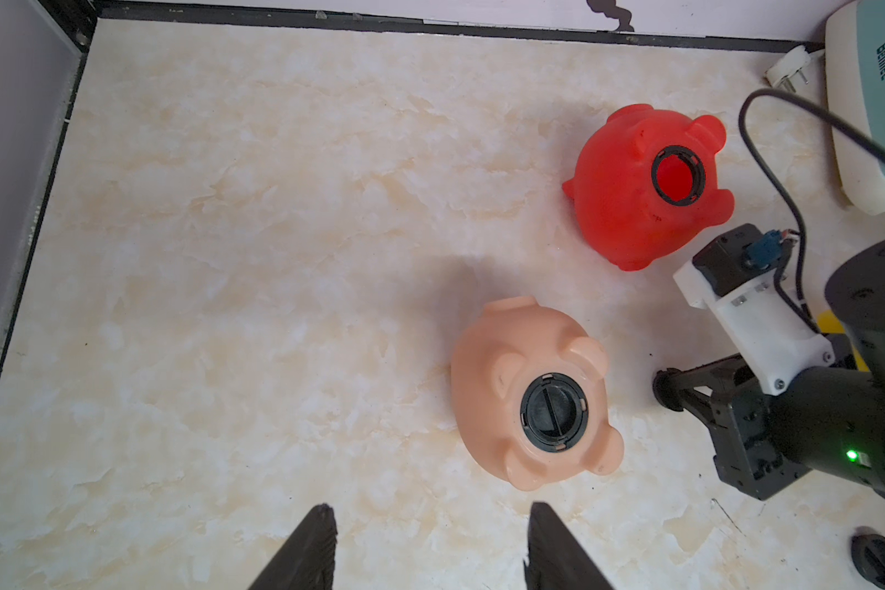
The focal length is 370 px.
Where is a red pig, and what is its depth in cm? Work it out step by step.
Pixel: (645, 194)
Endpoints: (615, 112), (687, 242)
Size in pixels = √((687 − 615)² + (242 − 112)²) = 149 px
Actual size ≈ 11.4 cm
Distance from the camera = focal length × actual size / size in pixels = 370 × 11.4 / 149 = 28.3 cm
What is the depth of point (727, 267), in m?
0.227
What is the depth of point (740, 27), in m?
0.472
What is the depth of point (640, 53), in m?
0.434
